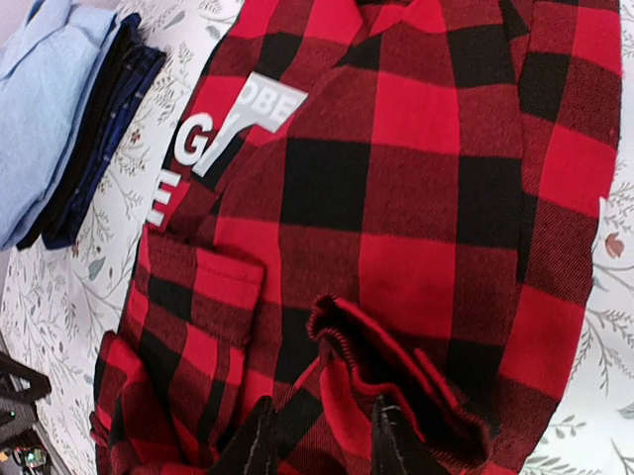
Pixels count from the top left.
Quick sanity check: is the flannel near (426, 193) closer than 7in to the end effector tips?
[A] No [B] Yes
[B] Yes

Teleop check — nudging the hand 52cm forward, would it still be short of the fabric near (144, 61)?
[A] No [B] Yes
[A] No

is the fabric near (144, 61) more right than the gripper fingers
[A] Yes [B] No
[B] No

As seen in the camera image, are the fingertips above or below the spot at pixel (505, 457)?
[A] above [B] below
[A] above

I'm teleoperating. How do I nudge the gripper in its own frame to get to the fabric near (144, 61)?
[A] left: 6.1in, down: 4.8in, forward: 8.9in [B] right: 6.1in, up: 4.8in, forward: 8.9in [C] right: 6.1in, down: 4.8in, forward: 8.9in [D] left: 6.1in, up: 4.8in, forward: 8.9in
[D] left: 6.1in, up: 4.8in, forward: 8.9in

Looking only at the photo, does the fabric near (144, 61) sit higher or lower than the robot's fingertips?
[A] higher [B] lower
[A] higher

